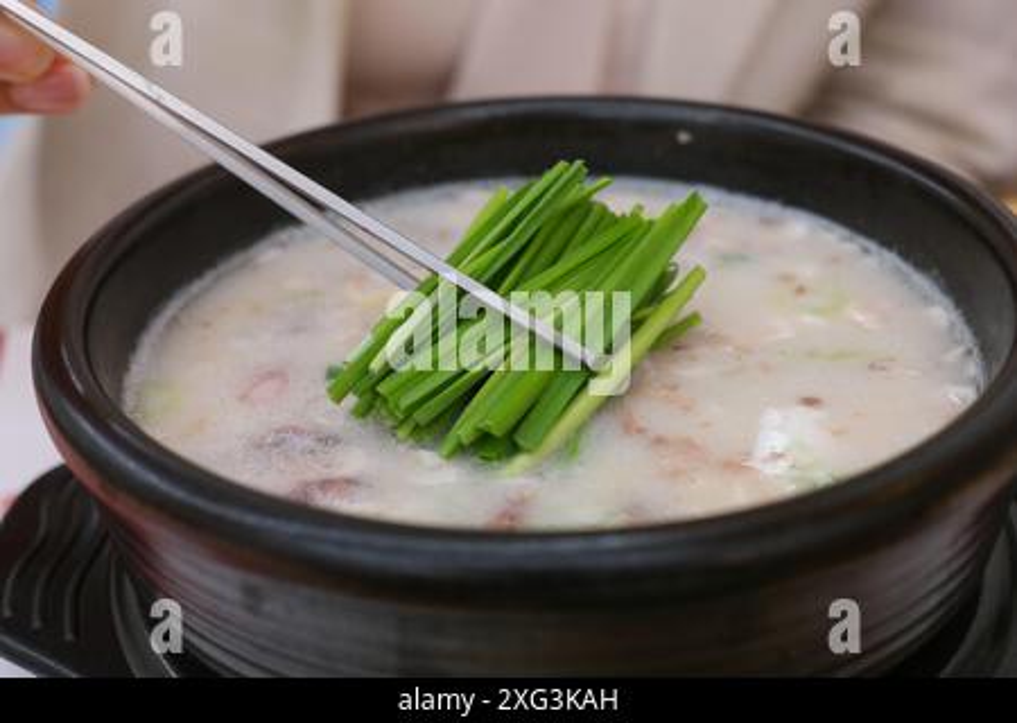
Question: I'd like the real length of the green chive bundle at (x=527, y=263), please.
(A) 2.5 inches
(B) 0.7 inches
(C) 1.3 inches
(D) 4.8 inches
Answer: (A) 2.5 inches

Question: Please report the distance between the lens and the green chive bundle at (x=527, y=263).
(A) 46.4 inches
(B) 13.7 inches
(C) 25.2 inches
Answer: (B) 13.7 inches

